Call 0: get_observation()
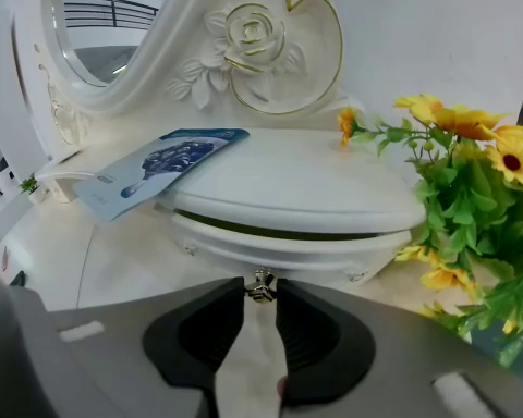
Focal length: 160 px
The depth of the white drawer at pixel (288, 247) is 9 cm.
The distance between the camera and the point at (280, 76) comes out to 13 cm.
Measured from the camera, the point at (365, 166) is 11 cm away.
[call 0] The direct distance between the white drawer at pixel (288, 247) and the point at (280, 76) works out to 16 cm.
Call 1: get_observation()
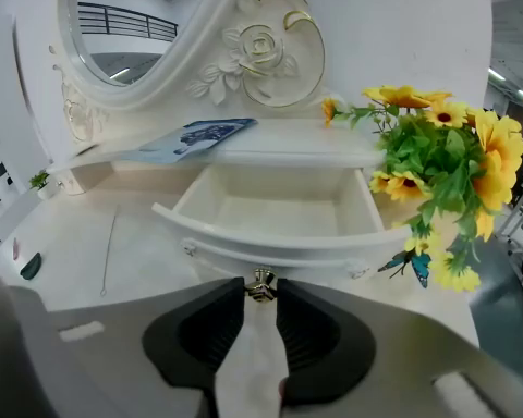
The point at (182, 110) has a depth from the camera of 24 cm.
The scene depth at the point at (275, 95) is 20 cm.
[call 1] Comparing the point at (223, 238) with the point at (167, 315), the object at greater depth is the point at (223, 238).
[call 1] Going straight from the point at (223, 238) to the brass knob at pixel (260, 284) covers 4 cm.
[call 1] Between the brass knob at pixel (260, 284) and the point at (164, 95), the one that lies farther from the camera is the point at (164, 95).
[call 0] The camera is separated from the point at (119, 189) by 9 cm.
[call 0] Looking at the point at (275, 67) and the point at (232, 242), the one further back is the point at (275, 67).
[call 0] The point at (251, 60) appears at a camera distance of 12 cm.
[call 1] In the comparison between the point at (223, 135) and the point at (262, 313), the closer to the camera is the point at (262, 313).
